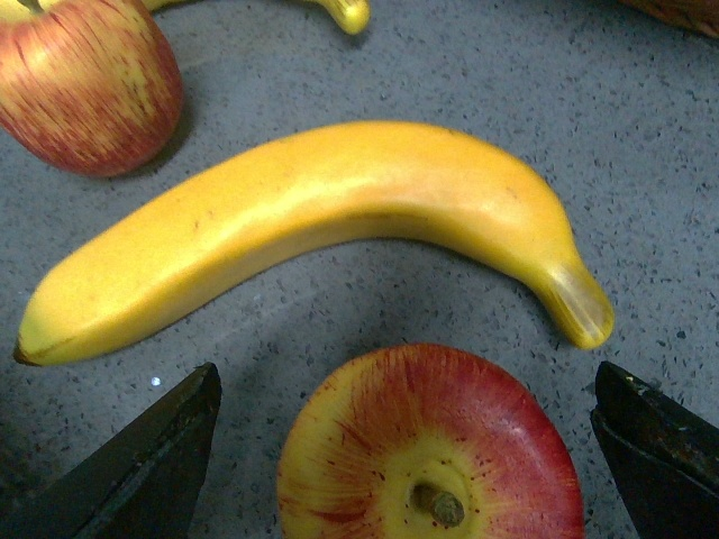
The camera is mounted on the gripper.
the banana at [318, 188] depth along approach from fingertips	5.9 cm
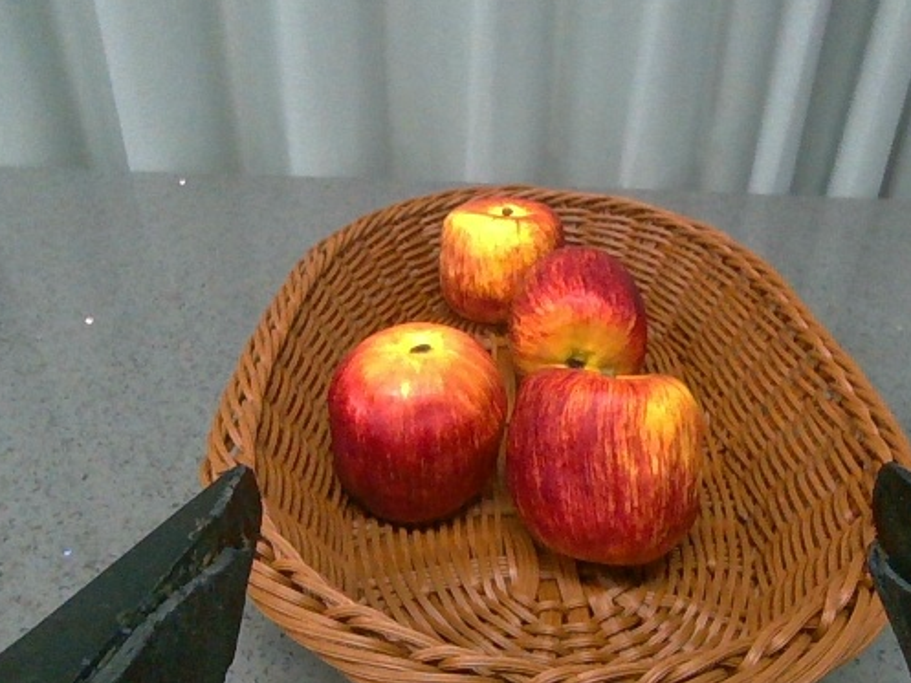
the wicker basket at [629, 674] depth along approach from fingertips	2.3 cm
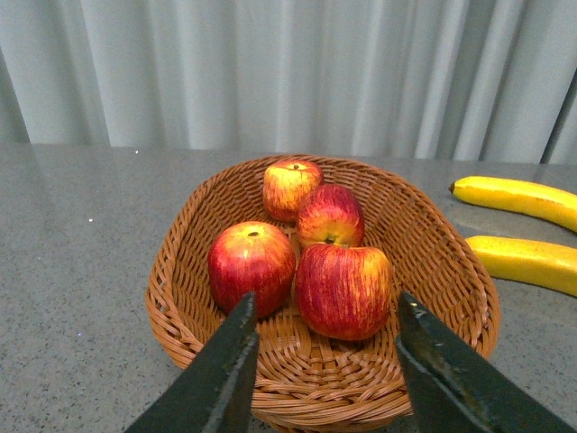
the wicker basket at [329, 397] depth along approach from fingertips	2.2 cm
